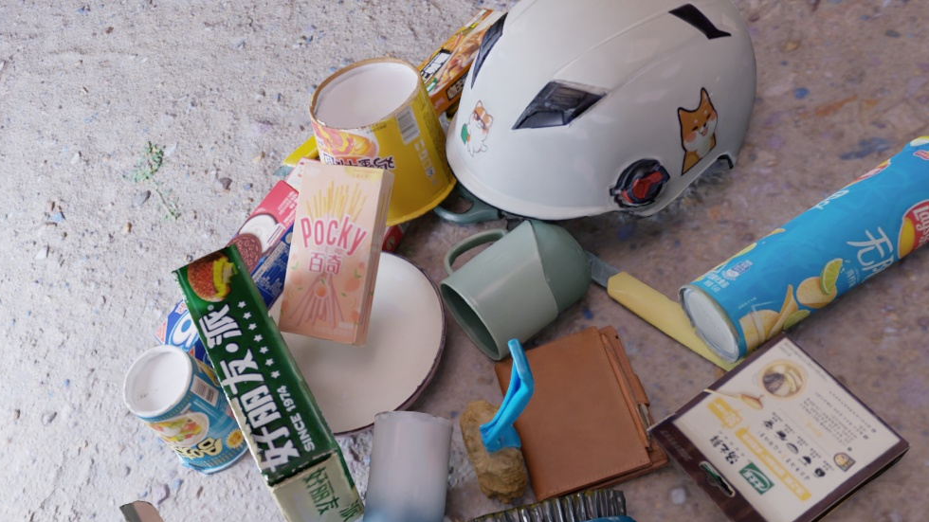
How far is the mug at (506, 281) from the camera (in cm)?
74.8
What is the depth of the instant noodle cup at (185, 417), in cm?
80.5
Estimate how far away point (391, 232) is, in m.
0.889
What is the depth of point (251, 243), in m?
0.839
